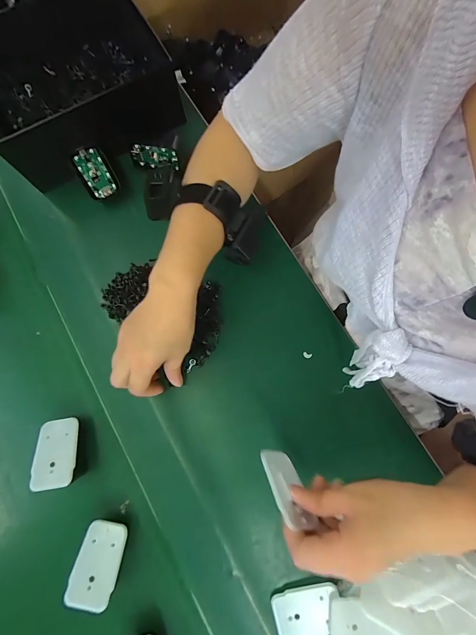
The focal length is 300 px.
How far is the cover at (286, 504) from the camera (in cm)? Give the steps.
Edge pixels: (269, 449), (306, 531)
Actual size: about 8.2 cm
Apparent size = sqrt((306 - 269)^2 + (531 - 449)^2) = 90 px
Depth = focal length * actual size / apparent size = 300 * 8.2 / 90 = 27.3 cm
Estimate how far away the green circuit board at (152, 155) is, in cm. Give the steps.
Edge pixels: (130, 154), (179, 160)
Actual size: about 6.8 cm
Apparent size = sqrt((179 - 130)^2 + (160 - 154)^2) = 49 px
Depth = focal length * actual size / apparent size = 300 * 6.8 / 49 = 41.6 cm
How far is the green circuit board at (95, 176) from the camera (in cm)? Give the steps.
Edge pixels: (81, 148), (110, 197)
Actual size: about 7.5 cm
Apparent size = sqrt((110 - 81)^2 + (197 - 148)^2) = 57 px
Depth = focal length * actual size / apparent size = 300 * 7.5 / 57 = 39.5 cm
